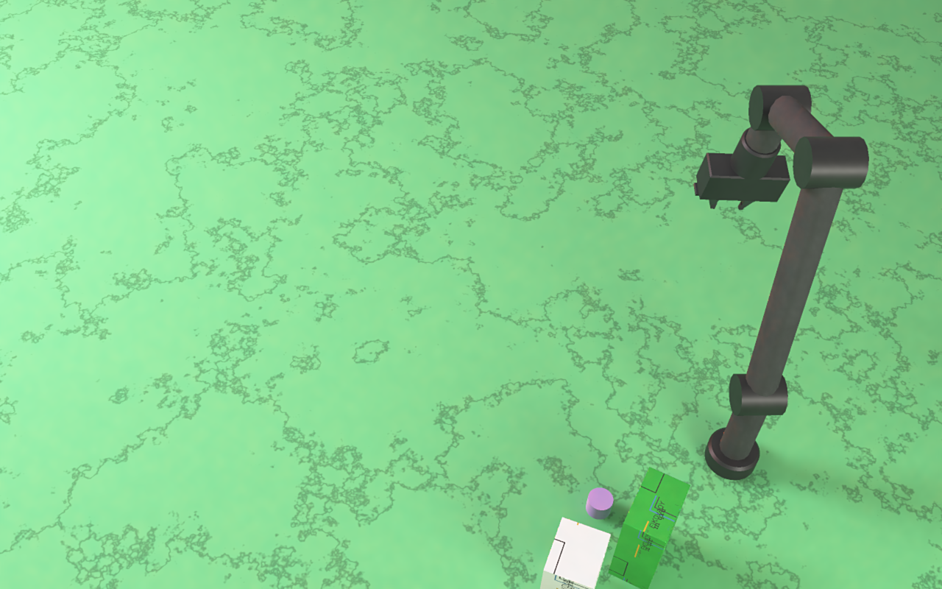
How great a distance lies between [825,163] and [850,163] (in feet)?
0.09

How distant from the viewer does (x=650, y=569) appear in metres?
1.31

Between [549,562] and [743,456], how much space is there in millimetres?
382

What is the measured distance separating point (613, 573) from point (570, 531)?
0.13 meters

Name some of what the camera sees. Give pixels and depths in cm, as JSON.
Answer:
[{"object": "cylinder", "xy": [599, 503], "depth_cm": 141.2}]

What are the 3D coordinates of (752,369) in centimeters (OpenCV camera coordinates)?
(38.4, 10.3, 132.3)

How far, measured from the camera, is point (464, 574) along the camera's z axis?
1.36 m

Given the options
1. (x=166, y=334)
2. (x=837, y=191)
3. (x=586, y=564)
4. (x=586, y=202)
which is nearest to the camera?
(x=837, y=191)

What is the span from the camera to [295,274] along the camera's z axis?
1725mm

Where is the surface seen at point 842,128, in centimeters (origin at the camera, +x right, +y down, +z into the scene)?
(77.8, -34.8, 203.2)

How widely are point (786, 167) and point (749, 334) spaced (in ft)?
1.17

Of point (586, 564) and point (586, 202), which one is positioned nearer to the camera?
point (586, 564)

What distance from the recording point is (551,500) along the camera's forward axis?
1.45 metres

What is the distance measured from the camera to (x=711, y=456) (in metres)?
1.47

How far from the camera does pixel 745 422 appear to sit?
1386 mm

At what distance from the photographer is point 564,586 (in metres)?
1.26

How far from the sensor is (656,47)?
7.225 feet

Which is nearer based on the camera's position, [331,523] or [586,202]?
[331,523]
